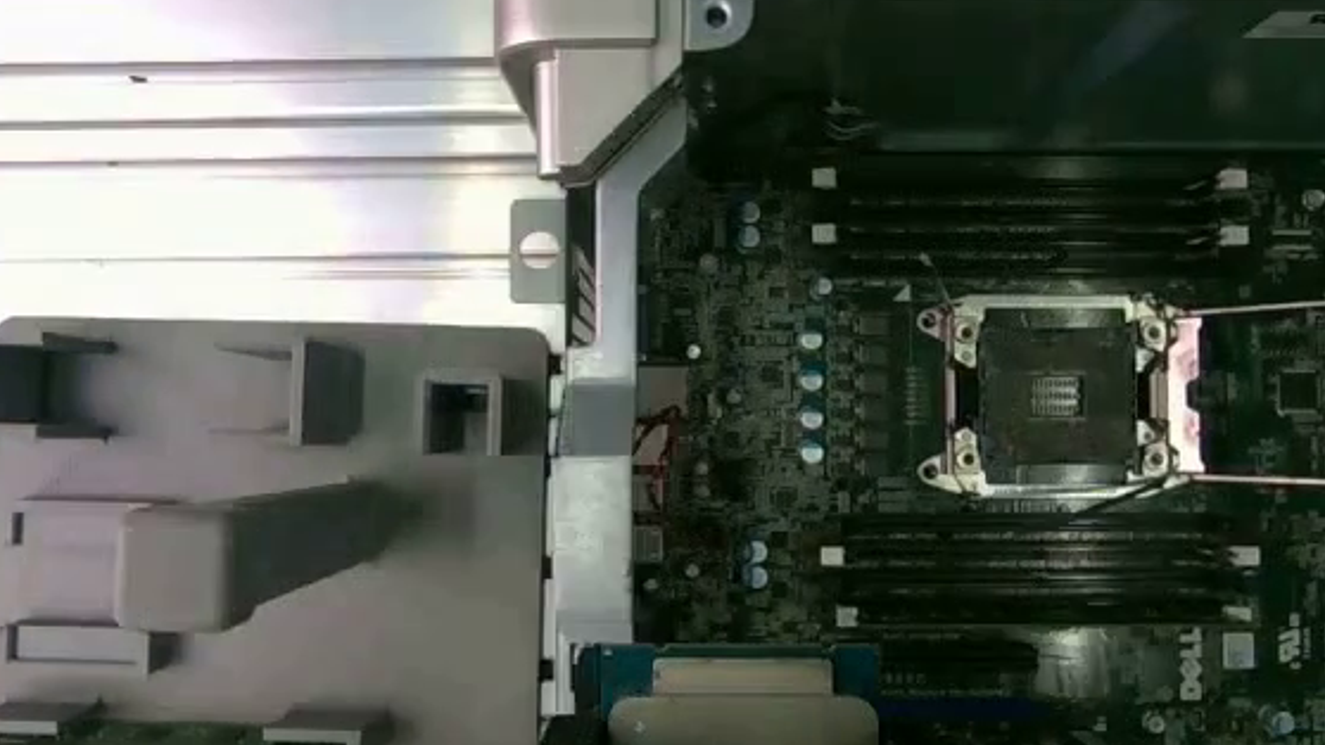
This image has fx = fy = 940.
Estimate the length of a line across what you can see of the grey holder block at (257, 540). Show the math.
True size ≈ 2.8 cm
Edge pixels: (252, 496), (265, 600)
Size in the image = √((265 - 252)² + (600 - 496)²) = 105 px
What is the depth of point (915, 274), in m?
0.352
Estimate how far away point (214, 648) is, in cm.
35.9
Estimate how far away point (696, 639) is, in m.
0.348
